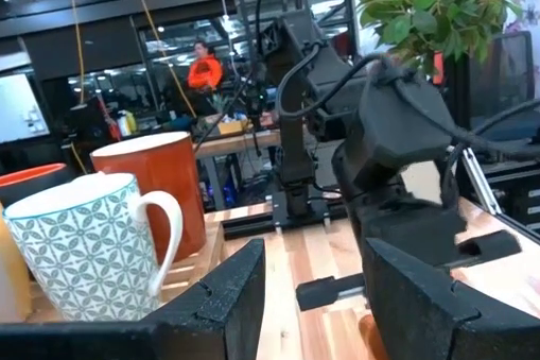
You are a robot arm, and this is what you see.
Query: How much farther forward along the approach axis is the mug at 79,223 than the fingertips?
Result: approximately 0.101 m
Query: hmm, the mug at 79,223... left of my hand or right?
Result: left
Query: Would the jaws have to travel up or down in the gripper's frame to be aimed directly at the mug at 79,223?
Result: down
